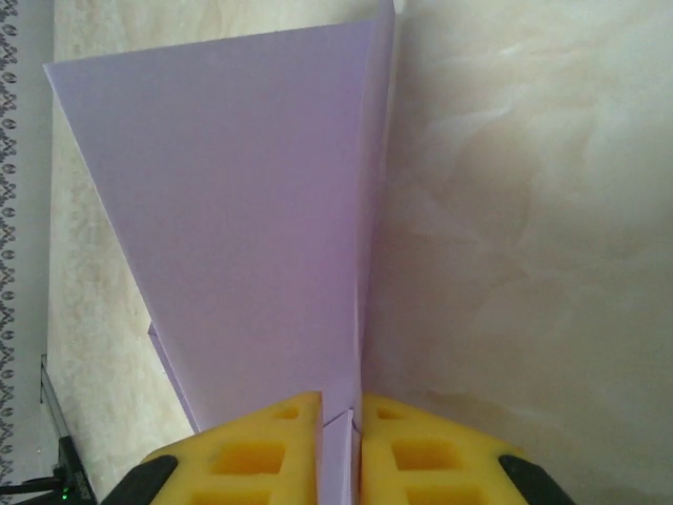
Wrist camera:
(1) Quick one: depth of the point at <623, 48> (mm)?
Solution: Around 72 mm.
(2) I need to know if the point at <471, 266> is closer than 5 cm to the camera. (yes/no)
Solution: No.
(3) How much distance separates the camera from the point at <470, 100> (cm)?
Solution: Around 9.4 cm.
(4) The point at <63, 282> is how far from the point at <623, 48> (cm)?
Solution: Around 56.0 cm.
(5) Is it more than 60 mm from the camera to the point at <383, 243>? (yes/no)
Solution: Yes.
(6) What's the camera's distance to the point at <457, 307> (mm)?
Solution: Around 97 mm.
